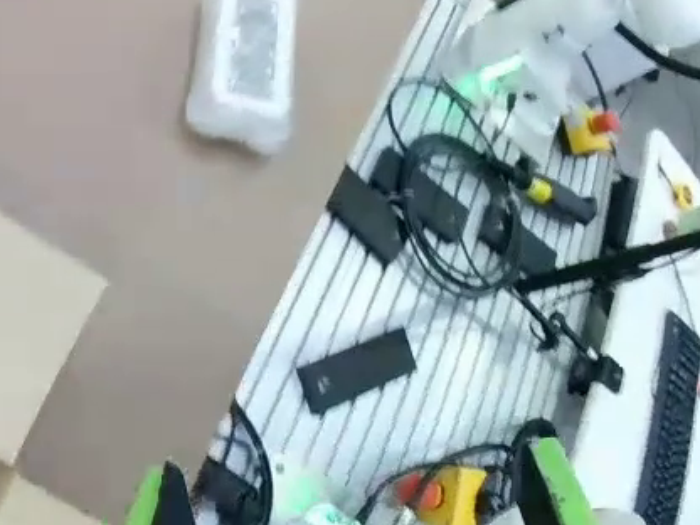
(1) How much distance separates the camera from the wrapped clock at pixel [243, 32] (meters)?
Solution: 0.500
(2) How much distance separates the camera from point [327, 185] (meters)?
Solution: 0.581
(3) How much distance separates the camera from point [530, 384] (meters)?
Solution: 0.871
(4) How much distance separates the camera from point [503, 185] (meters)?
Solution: 0.906
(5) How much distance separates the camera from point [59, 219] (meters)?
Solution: 0.437
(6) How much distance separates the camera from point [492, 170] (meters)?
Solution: 0.895
